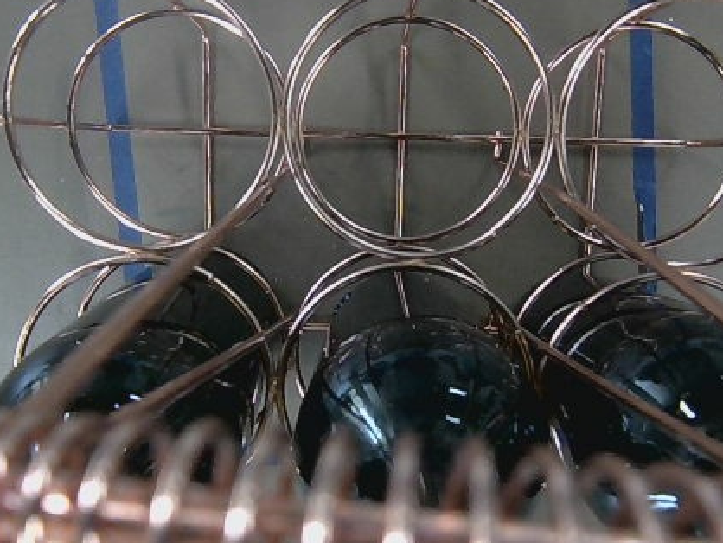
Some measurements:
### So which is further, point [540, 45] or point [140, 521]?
point [540, 45]

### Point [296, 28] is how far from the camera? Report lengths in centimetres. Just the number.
36.2

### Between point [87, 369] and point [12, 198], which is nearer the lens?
point [87, 369]

